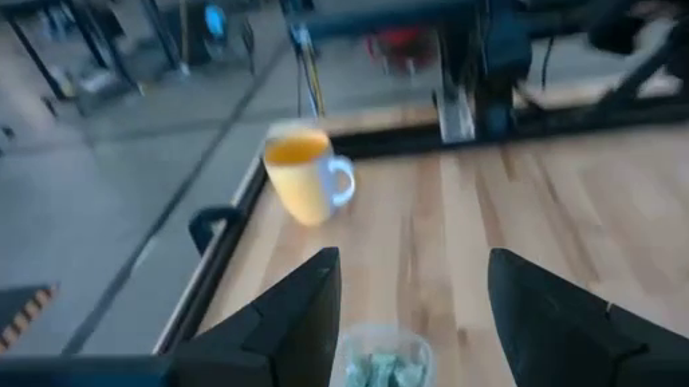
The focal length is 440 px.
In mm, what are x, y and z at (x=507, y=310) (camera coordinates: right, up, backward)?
(35, -25, -91)

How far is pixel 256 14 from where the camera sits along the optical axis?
4230 millimetres

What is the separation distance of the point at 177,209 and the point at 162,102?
5.898 feet

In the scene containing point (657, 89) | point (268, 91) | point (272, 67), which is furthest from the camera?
point (272, 67)

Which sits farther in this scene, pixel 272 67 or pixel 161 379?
pixel 272 67

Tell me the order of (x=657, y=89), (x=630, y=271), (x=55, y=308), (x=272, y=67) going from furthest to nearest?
(x=272, y=67), (x=55, y=308), (x=657, y=89), (x=630, y=271)

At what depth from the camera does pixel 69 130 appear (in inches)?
148.29

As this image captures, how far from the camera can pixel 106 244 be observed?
2.29 metres

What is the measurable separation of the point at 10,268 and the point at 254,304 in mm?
2799

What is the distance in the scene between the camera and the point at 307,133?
56.8cm

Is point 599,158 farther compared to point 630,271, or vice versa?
point 599,158

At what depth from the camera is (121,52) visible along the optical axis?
163.76 inches

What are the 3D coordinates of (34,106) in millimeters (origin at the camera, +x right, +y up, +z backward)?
(-2936, 828, -4308)

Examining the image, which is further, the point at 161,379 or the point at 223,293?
the point at 223,293

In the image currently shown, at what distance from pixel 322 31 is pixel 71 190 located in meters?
2.57

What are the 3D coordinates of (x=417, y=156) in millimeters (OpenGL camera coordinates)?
(113, 58, -663)

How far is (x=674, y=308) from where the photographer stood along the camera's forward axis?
0.36m

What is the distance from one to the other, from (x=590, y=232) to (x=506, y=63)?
237 mm

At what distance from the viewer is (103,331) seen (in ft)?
5.88

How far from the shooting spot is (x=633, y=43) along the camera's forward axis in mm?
235

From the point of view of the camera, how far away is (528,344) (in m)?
0.08

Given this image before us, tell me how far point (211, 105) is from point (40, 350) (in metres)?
2.21

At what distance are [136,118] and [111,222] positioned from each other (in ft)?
5.03
